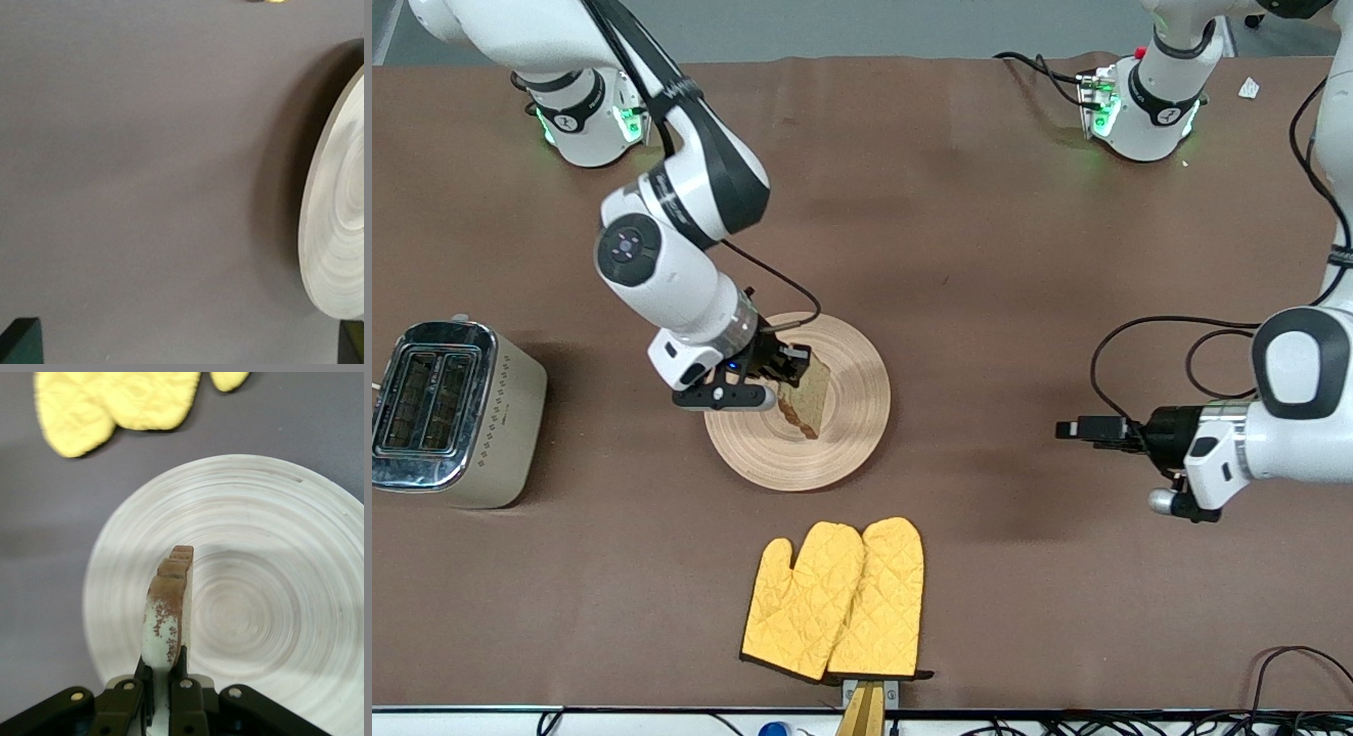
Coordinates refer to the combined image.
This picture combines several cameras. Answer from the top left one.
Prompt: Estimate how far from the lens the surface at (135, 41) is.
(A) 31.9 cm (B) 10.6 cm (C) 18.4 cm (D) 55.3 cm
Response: (A)

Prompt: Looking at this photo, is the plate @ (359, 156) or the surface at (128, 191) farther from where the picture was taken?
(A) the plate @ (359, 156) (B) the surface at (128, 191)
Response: (A)

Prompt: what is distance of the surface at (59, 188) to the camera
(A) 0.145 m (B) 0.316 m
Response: (B)

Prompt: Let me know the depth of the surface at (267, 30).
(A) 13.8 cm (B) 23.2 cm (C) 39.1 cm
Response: (C)

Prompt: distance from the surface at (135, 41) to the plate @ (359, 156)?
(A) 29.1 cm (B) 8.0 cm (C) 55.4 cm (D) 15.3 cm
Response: (A)

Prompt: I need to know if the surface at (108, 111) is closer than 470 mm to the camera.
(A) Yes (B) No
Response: (A)

